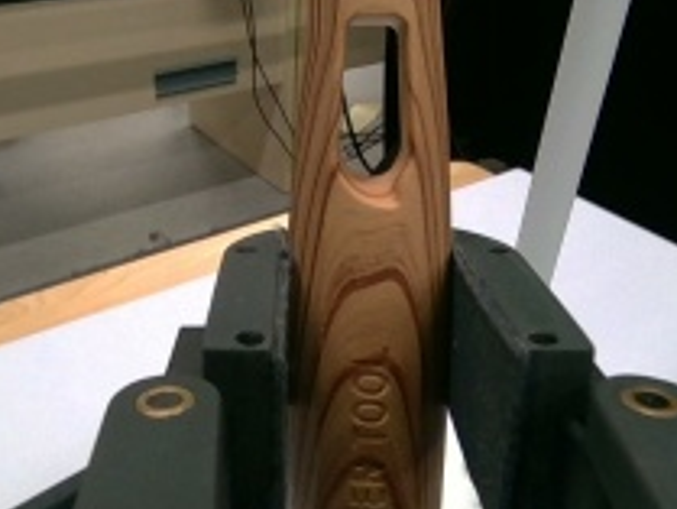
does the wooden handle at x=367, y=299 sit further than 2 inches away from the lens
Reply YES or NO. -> YES
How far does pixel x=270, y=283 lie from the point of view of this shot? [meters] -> Pixel x=270, y=283 sits about 0.091 meters away.
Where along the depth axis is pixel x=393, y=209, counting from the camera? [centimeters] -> About 9.3 centimeters from the camera.
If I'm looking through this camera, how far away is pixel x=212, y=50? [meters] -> Depth: 1.630 meters.
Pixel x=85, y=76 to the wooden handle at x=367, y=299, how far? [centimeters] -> It's about 154.0 centimeters.
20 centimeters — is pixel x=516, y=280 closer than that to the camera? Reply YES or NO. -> YES
